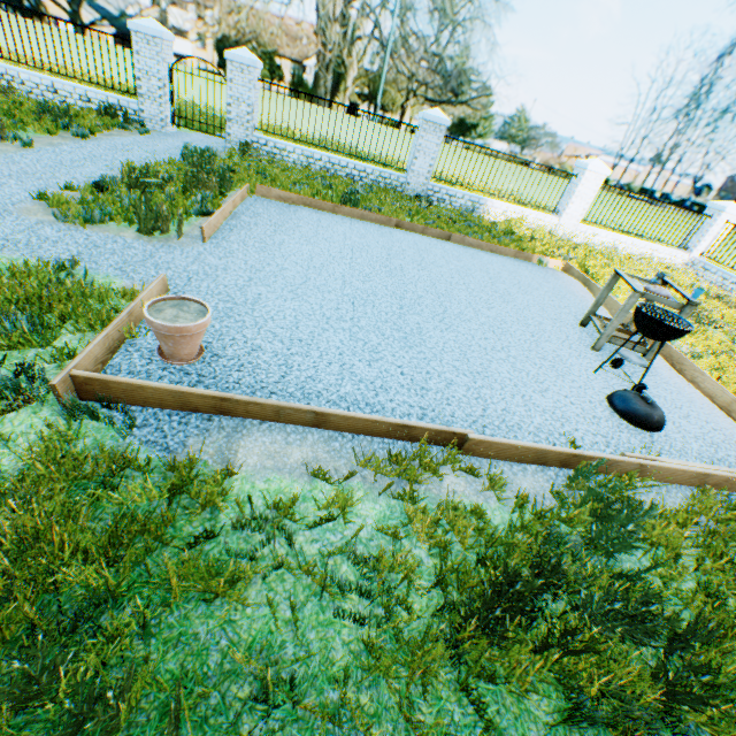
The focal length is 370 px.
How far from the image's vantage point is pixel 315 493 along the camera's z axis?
2656mm

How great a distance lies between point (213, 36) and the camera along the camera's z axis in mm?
49375

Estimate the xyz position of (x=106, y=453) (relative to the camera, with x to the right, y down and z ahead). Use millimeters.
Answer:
(-1704, 558, 2396)

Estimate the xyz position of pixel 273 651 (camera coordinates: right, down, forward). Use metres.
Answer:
(-0.49, 1.46, 1.89)

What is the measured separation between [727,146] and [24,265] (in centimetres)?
7099

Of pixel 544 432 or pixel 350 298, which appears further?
pixel 350 298

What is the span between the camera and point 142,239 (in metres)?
5.15

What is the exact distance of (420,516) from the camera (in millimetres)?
2541

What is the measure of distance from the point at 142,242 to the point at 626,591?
20.9ft

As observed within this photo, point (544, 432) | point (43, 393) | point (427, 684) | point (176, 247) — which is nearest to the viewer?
point (427, 684)

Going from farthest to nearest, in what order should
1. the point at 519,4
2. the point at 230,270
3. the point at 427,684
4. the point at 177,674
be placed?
the point at 519,4 → the point at 230,270 → the point at 427,684 → the point at 177,674

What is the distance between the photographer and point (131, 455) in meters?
2.54

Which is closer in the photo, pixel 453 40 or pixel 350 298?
pixel 350 298

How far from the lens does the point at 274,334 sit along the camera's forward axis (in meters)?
3.79

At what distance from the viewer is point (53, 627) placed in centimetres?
166

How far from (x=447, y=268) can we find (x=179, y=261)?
4.46m

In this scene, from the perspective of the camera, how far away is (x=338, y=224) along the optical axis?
7375mm

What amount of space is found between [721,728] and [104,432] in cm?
416

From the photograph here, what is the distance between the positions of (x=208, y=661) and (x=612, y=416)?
14.2 ft

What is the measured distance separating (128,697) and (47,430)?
1.61 metres

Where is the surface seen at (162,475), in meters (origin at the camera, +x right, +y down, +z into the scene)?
(-1.25, 0.66, 2.24)

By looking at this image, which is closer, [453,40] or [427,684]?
[427,684]

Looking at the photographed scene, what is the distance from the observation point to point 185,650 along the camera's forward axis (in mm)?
1812
